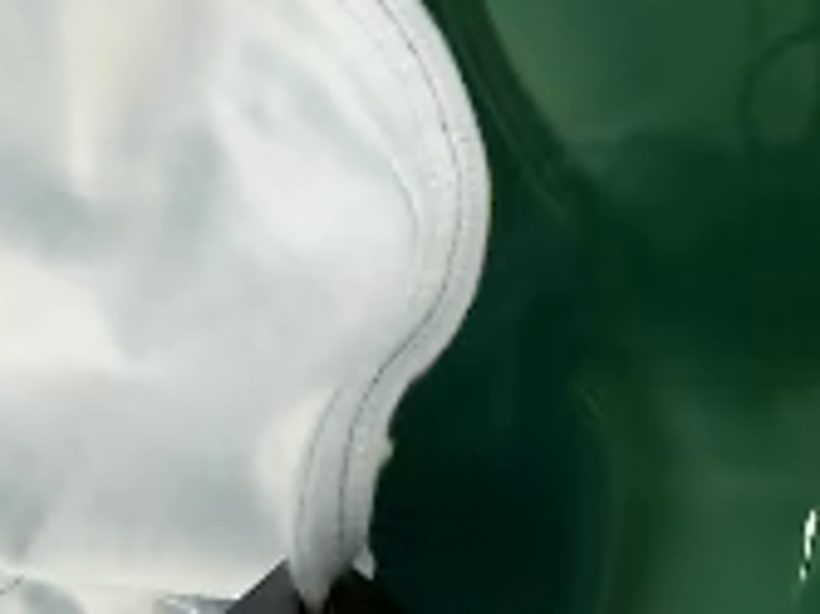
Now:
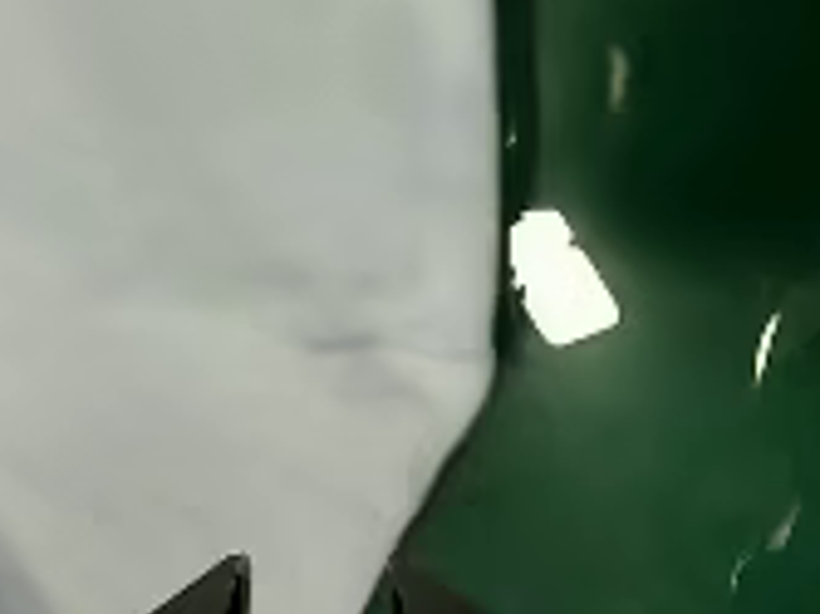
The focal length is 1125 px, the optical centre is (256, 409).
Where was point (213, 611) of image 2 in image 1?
on the gripper
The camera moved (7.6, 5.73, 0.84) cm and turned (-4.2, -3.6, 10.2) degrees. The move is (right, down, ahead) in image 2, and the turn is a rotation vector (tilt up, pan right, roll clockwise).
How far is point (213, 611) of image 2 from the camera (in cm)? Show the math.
In image 1: it moves with the camera, so can't triangulate
Depth by eye ≈ 17.0 cm
